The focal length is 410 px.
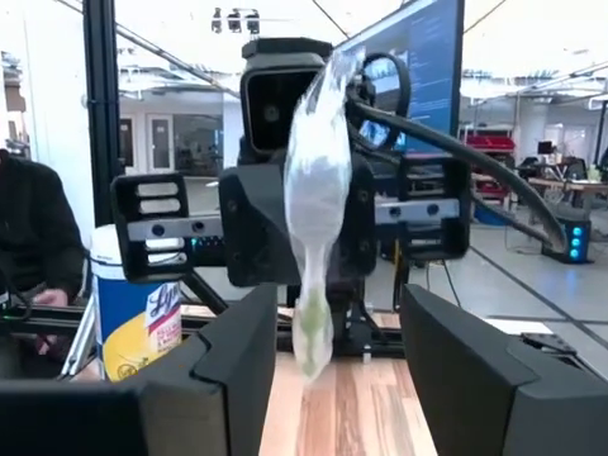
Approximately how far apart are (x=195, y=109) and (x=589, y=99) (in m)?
4.762

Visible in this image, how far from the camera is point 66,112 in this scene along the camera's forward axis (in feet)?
12.245

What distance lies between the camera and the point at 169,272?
0.723ft

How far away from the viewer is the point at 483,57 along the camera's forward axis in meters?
5.040

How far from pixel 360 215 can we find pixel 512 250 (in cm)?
536.6

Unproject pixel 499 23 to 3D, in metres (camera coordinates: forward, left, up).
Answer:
(4.946, -2.365, 2.473)

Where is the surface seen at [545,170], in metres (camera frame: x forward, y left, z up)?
(5.193, -3.055, 0.730)

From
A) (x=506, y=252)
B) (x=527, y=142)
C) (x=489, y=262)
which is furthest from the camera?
(x=527, y=142)

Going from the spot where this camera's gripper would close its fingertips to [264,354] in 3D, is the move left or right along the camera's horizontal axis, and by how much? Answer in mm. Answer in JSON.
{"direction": "left", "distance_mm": 18}

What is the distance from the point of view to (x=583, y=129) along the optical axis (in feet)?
16.444

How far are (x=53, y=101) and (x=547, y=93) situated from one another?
548.4 cm

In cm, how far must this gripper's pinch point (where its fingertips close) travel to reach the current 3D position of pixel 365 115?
12.1

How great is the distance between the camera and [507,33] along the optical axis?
4.948 metres

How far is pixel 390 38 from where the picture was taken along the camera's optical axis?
1049 millimetres

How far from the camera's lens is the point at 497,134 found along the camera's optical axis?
5.253 m

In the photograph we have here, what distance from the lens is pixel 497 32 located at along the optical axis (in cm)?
496.0

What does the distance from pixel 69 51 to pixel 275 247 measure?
4.409 metres

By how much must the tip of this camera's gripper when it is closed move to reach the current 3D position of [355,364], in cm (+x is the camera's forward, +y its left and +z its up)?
(51.8, -6.9, -19.0)

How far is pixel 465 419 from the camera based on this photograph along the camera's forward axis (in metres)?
0.072

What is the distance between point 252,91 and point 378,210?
0.090 metres

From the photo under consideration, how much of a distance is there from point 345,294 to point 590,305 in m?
3.487

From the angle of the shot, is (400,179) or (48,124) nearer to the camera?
(400,179)

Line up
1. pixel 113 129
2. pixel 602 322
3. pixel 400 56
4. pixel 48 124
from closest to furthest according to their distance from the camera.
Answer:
pixel 113 129 < pixel 400 56 < pixel 602 322 < pixel 48 124

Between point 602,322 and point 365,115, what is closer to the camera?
point 365,115

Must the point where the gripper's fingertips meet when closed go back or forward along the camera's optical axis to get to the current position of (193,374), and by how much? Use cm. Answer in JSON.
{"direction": "back", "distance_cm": 4.8}

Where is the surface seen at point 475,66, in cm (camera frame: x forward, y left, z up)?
(507.1, -212.3, 199.8)

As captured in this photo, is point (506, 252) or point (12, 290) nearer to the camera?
point (12, 290)
